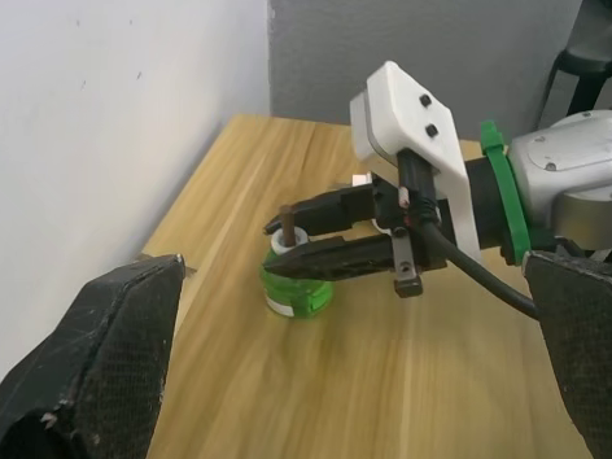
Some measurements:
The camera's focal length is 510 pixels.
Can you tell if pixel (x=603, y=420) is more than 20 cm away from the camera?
nope
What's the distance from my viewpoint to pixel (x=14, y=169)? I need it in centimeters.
Pixel (x=14, y=169) sits about 28.0 cm away.
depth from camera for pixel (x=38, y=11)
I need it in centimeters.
Depth: 28.4 cm.
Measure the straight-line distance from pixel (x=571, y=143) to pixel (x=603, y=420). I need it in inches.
7.9 in or so.
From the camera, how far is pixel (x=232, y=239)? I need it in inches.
I'd estimate 15.1 in.
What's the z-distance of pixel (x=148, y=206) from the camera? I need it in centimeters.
44.0 cm from the camera.
